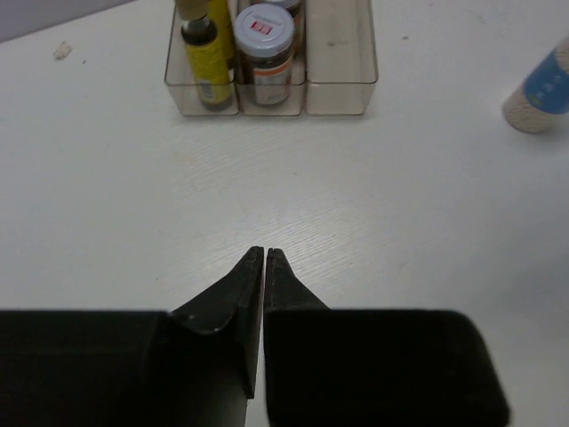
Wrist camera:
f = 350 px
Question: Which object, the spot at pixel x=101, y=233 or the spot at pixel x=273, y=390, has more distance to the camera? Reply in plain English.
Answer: I think the spot at pixel x=101, y=233.

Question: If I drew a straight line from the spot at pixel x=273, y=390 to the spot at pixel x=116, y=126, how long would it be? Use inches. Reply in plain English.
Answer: It comes to 18.7 inches.

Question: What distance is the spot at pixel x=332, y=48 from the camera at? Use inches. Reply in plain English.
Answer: 18.4 inches or so.

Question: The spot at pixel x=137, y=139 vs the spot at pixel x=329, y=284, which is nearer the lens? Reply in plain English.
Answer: It's the spot at pixel x=329, y=284.

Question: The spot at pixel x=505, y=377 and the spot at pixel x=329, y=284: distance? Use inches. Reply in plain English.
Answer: Approximately 7.5 inches.

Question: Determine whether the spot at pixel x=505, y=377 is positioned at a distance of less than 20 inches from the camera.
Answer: yes

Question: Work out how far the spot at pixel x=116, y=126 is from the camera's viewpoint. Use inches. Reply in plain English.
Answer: It's roughly 17.2 inches from the lens.

